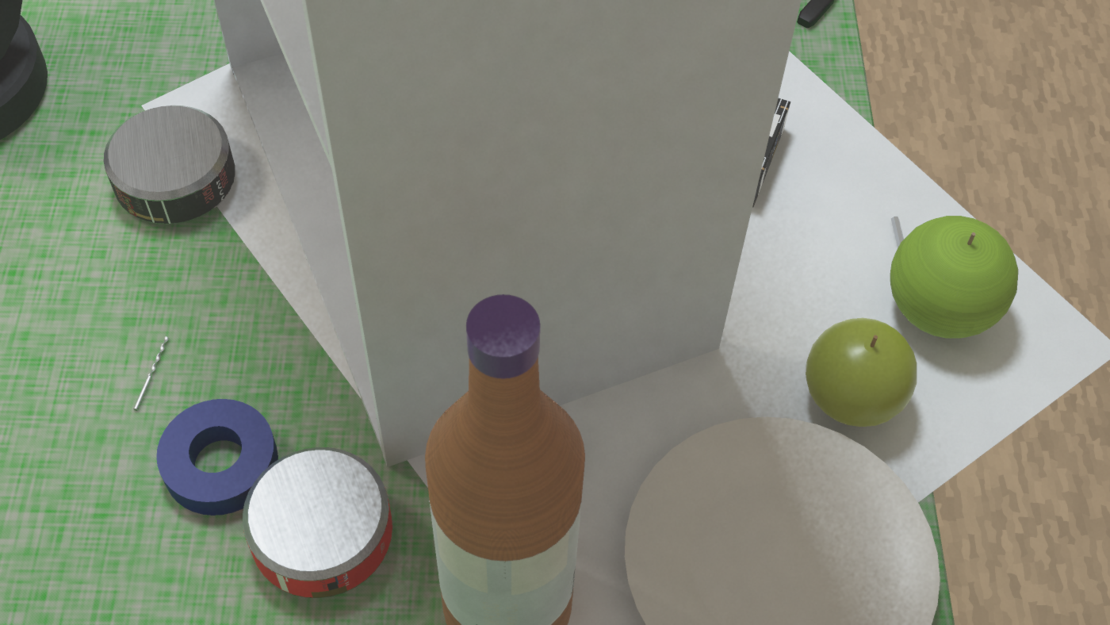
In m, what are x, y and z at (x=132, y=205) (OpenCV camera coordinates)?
(-0.288, -0.073, 0.931)

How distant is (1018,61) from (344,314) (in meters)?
1.71

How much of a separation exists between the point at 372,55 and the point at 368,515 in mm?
326

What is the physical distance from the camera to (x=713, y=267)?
81.2cm

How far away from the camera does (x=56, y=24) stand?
1.05 meters

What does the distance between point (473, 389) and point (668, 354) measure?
32.0cm

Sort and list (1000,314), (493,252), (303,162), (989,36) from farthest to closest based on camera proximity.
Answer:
1. (989,36)
2. (303,162)
3. (1000,314)
4. (493,252)

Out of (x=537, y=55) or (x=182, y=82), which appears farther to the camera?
(x=182, y=82)

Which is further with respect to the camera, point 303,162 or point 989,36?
point 989,36

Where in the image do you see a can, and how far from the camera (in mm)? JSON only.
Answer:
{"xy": [318, 522], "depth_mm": 790}

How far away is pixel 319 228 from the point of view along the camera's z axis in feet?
3.08

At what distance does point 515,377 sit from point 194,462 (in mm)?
360

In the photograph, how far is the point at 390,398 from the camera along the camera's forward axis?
0.78 metres

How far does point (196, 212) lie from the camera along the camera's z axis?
940mm

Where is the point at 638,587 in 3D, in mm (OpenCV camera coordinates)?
(49, 160, 793)

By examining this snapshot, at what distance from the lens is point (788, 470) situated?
845mm

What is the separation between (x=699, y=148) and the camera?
706 mm

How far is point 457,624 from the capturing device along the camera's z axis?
761 mm
